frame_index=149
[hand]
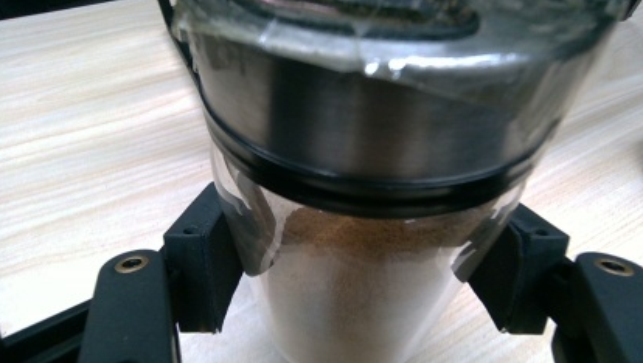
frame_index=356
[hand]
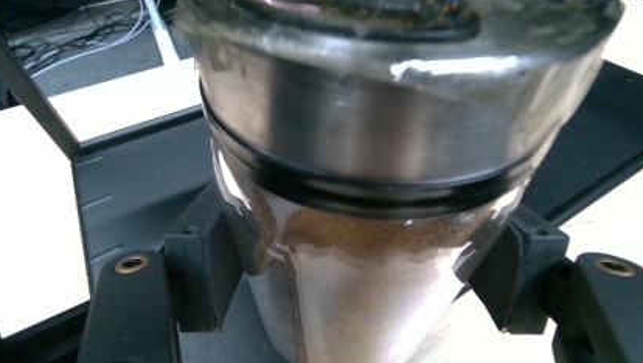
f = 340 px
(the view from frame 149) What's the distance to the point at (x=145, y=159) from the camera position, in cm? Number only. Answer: 20.8
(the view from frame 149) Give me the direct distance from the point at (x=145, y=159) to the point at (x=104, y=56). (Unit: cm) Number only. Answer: 14.8
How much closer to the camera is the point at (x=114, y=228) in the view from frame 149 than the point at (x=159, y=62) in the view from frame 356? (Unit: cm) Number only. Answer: 160.3
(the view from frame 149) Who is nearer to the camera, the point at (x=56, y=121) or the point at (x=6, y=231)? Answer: point at (x=6, y=231)
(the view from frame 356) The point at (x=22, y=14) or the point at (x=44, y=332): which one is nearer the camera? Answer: point at (x=44, y=332)
